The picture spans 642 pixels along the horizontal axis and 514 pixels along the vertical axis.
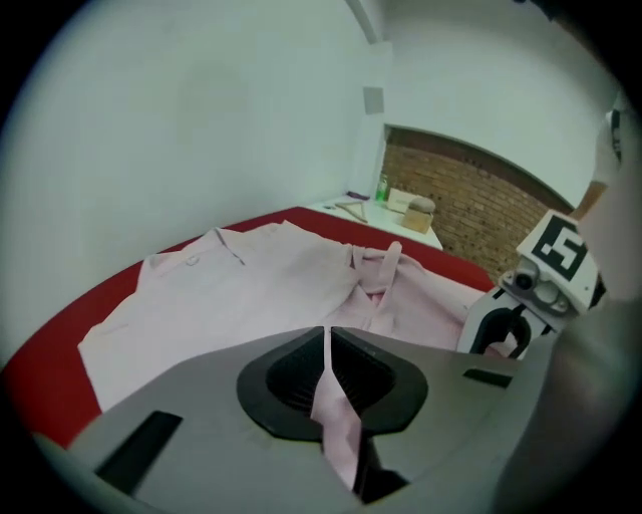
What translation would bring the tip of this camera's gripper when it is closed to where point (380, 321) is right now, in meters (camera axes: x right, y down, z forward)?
(0.066, 0.035, 0.074)

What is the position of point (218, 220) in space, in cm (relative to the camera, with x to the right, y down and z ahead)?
(-29.7, -9.6, 36.9)

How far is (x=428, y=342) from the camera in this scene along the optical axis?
0.160 metres

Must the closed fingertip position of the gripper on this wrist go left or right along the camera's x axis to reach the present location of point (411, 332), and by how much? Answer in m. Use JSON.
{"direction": "right", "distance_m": 0.109}

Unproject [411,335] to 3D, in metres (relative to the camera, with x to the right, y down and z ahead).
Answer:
(0.115, 0.107, 0.169)

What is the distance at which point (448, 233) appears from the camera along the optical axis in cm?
116.7

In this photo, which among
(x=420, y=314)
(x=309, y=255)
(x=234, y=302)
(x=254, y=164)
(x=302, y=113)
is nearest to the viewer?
(x=234, y=302)

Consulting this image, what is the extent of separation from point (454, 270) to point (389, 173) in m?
1.211

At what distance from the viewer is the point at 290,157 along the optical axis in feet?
1.701

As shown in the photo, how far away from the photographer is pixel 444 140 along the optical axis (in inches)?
34.94

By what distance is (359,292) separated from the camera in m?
0.227

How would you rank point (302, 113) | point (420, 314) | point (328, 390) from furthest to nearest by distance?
point (302, 113) → point (420, 314) → point (328, 390)

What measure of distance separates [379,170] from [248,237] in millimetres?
1324

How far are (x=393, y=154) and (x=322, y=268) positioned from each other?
4.699 ft

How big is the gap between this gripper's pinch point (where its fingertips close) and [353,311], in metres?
0.096

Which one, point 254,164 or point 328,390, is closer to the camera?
point 328,390

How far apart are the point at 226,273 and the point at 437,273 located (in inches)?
18.00

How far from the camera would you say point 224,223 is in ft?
1.278

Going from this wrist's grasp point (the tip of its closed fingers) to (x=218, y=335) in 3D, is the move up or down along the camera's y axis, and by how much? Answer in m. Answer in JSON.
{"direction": "down", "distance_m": 0.034}

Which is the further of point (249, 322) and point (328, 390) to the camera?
point (249, 322)

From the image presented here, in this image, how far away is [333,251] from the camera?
309 millimetres

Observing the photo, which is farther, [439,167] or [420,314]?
[439,167]

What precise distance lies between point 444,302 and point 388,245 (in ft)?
0.762

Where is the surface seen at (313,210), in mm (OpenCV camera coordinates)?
(-46, -187, 624)

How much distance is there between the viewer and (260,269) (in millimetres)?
239

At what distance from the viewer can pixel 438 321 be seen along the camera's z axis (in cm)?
18.9

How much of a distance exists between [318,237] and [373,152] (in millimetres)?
1128
